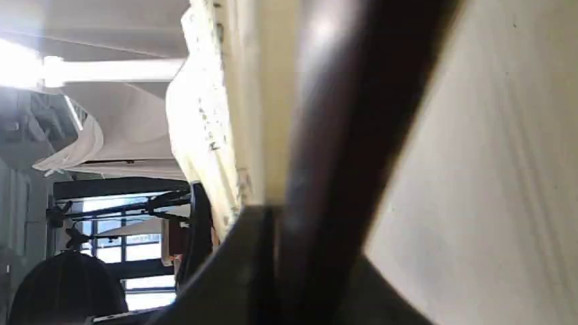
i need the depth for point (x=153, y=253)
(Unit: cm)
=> About 482.6cm
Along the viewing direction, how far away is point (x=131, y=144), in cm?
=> About 286.4cm
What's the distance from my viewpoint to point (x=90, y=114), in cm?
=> About 260.7cm
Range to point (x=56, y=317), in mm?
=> About 3655mm
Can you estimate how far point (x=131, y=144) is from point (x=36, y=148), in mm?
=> About 4084mm
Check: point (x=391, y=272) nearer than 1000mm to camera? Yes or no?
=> Yes
